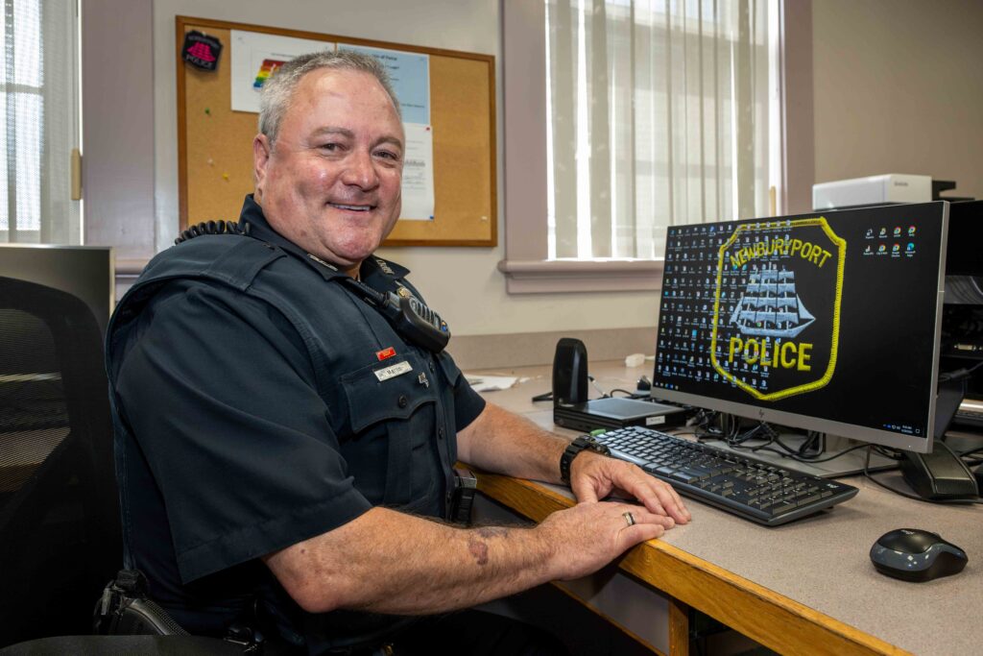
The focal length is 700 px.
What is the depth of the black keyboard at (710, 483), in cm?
90.7
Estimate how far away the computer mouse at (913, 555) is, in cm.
65.5
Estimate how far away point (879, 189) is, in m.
2.098
